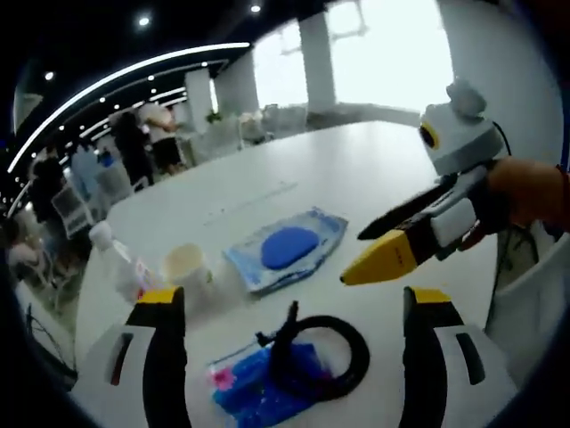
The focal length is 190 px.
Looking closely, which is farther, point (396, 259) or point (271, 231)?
point (271, 231)

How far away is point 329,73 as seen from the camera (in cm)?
227.2

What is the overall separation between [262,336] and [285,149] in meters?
0.88

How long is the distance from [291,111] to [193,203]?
237.0 cm

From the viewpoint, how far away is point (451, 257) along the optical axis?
250mm

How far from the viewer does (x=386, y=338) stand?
0.17 m

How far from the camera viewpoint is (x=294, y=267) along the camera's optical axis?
29.0 cm

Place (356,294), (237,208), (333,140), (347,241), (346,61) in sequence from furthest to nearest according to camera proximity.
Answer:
(346,61), (333,140), (237,208), (347,241), (356,294)

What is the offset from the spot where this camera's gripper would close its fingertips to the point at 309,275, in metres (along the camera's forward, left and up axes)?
(0.155, -0.029, -0.052)

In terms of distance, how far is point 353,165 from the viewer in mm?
651

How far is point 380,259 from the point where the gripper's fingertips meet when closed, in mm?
64

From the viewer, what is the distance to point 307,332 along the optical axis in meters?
0.20

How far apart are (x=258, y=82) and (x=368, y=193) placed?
4.40 m

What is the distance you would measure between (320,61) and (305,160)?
2603 millimetres

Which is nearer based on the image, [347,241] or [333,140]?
[347,241]

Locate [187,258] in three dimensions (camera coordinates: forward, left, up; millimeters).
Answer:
(230, 147, -68)

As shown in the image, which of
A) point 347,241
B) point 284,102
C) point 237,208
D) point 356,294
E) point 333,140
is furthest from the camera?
point 284,102

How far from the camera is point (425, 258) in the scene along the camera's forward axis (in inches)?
3.60

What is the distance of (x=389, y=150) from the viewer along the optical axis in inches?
31.32

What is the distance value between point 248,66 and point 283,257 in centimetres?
501.5

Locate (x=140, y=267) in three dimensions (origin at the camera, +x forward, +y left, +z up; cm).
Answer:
(17.4, 19.4, -7.3)

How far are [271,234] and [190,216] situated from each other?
272mm

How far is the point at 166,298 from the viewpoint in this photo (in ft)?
0.24

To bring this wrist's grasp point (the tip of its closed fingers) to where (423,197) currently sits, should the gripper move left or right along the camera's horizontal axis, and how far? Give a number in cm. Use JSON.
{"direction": "right", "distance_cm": 12.9}

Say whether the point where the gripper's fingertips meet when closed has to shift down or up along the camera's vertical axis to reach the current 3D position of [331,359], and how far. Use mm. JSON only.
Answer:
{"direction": "down", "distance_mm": 123}

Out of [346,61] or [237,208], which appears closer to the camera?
[237,208]

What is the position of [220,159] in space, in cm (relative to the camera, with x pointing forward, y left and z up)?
(93.2, 38.4, 26.9)
